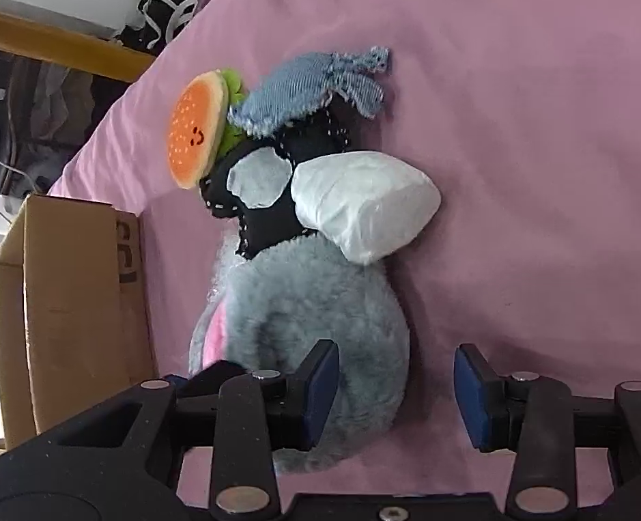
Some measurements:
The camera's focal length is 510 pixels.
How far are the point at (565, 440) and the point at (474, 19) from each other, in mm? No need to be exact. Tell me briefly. 154mm
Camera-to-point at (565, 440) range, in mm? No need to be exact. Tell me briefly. Looks like 69mm.
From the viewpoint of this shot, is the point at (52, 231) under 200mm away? no
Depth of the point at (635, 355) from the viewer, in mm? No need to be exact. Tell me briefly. Maybe 120mm.
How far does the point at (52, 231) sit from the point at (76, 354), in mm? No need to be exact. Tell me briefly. 86mm or so.
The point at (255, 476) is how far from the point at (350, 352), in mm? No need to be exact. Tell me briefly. Around 81mm.
